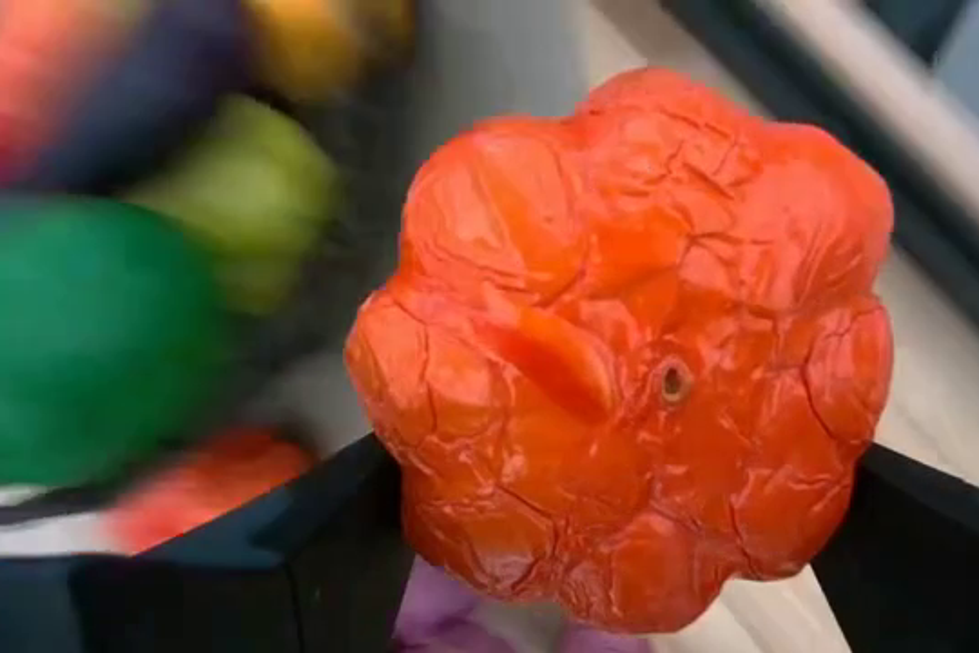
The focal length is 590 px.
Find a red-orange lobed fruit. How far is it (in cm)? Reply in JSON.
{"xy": [635, 345], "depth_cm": 7.1}
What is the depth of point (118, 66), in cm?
14.7
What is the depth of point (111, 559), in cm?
3.8
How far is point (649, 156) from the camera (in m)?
0.071
